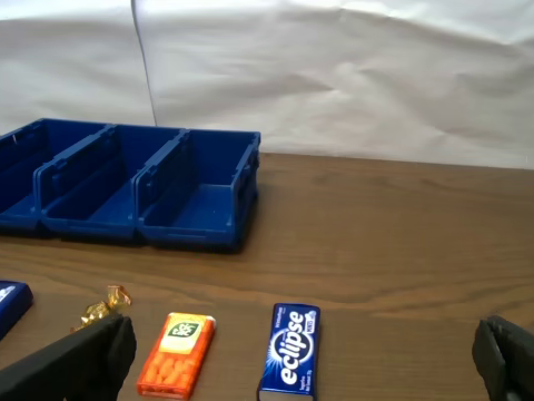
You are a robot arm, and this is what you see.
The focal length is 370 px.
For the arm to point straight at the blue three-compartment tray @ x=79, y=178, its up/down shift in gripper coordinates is 4 in down.
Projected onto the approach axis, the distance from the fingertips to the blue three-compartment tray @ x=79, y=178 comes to 12 in.
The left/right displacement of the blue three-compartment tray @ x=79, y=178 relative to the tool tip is 10 in to the left.
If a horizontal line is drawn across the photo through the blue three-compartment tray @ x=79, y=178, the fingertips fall below it.
